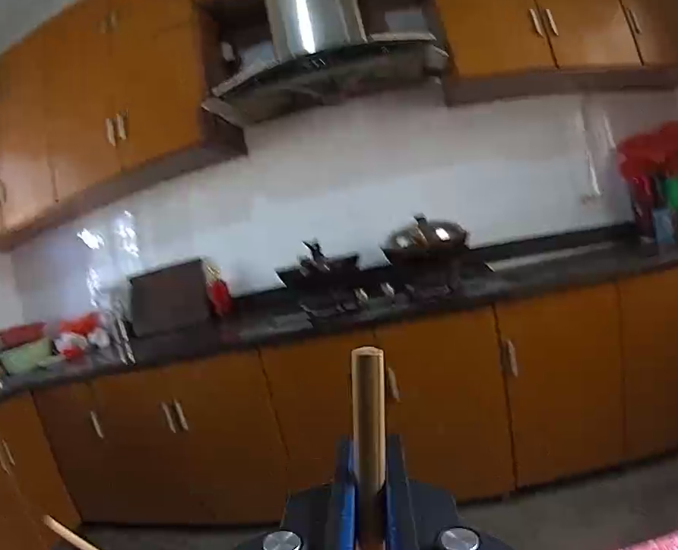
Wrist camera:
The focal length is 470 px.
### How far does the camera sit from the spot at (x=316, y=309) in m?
About 1.68 meters.

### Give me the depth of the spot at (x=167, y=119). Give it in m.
About 1.73 meters.

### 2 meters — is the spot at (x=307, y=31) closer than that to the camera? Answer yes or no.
Yes.

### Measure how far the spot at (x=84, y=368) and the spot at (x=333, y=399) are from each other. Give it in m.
About 1.09 meters.

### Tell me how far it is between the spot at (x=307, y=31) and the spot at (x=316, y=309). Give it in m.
About 1.08 meters.

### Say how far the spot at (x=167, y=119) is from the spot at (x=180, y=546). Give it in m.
About 1.72 meters.

